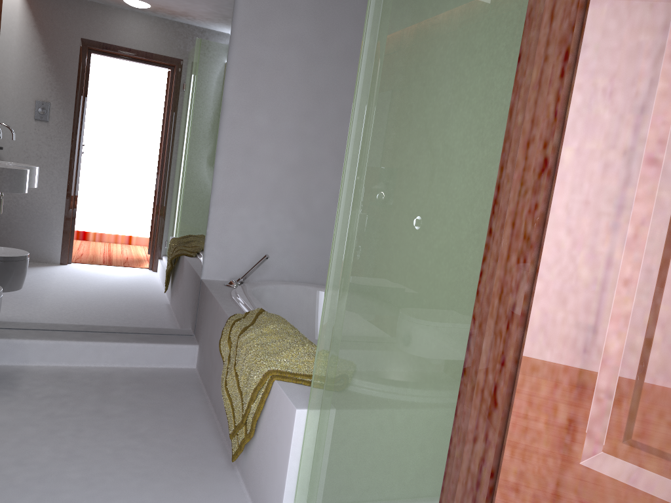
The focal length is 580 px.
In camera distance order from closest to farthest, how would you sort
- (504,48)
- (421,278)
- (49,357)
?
(504,48) → (421,278) → (49,357)

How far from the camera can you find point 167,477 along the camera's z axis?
2006mm

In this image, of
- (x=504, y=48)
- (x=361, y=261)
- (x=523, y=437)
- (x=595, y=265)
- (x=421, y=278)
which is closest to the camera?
(x=595, y=265)

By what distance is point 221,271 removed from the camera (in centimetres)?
327

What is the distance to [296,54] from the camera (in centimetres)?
323

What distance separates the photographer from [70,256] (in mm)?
2957

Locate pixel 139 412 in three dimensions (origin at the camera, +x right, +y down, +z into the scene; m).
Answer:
(-0.83, 0.69, 2.48)

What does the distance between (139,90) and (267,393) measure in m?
1.86

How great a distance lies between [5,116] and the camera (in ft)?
9.03

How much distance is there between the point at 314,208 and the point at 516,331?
275 cm

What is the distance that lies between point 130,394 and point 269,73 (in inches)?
71.3

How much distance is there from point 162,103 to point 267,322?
4.62 ft

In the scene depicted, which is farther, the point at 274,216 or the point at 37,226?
the point at 274,216

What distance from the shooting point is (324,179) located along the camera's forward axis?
341 cm

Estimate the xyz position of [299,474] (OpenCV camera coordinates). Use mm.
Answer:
(-100, 624, 1625)

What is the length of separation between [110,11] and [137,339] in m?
1.65

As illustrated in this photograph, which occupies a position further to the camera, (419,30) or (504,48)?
(419,30)

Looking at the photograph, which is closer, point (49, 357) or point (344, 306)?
point (344, 306)

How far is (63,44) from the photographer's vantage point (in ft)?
9.17

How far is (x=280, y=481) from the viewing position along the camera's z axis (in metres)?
1.68

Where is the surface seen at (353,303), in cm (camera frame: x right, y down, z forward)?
(5, 13, 147)

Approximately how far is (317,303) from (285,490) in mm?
1717

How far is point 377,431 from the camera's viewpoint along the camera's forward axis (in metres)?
1.29
